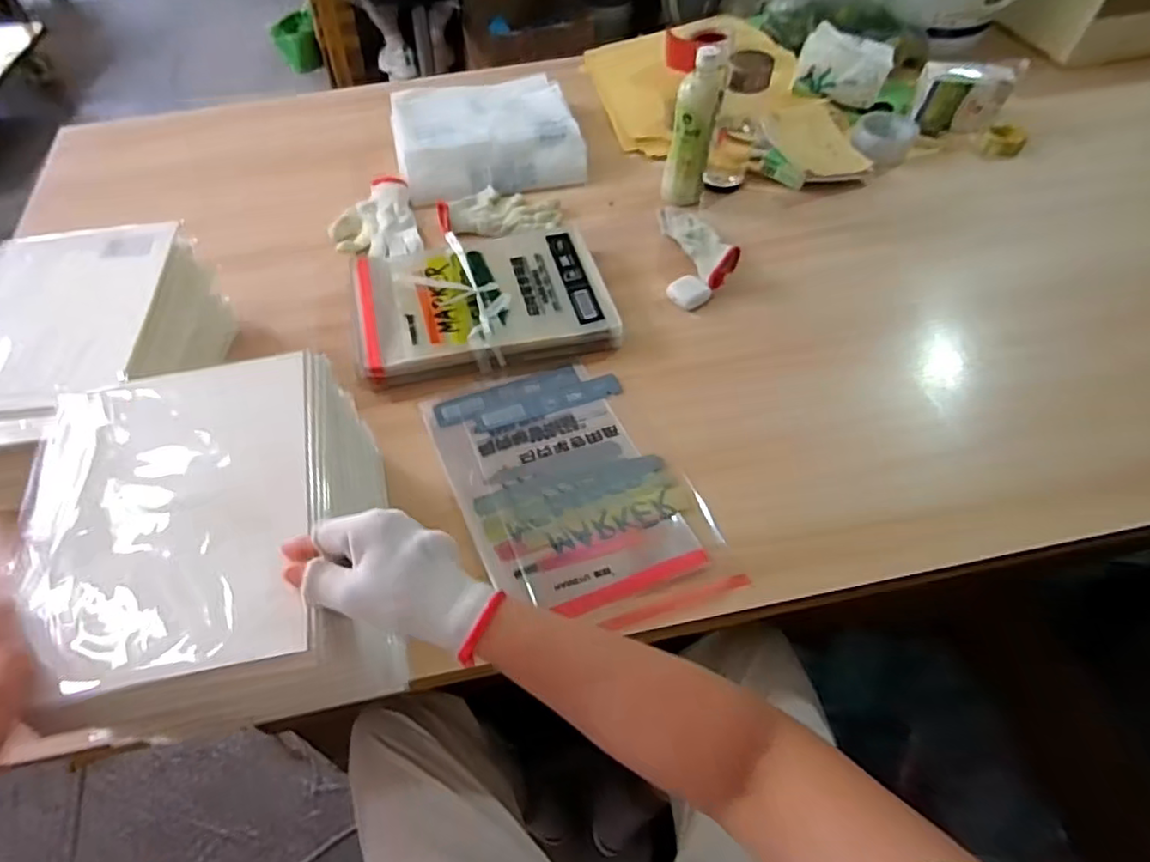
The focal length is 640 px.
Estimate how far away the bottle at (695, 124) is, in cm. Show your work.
Edges: (712, 44), (674, 208)
Actual span ≈ 24.6 cm
Apparent span = √((712 - 674)² + (208 - 44)²) = 168 px
Depth = focal length · actual span / apparent span = 640 · 24.6 / 168 = 93.7 cm
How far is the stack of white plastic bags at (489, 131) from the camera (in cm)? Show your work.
Edges: (394, 149), (579, 126)
Actual span ≈ 32.3 cm
Apparent span = √((579 - 394)² + (149 - 126)²) = 186 px
Depth = focal length · actual span / apparent span = 640 · 32.3 / 186 = 111.1 cm
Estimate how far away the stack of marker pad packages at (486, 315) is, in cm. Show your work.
Edges: (357, 324), (607, 287)
Actual span ≈ 34.4 cm
Apparent span = √((607 - 357)² + (324 - 287)²) = 253 px
Depth = focal length · actual span / apparent span = 640 · 34.4 / 253 = 87.0 cm
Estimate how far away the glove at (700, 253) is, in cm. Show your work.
Edges: (661, 210), (731, 273)
Actual span ≈ 13.7 cm
Apparent span = √((731 - 661)² + (273 - 210)²) = 94 px
Depth = focal length · actual span / apparent span = 640 · 13.7 / 94 = 93.3 cm
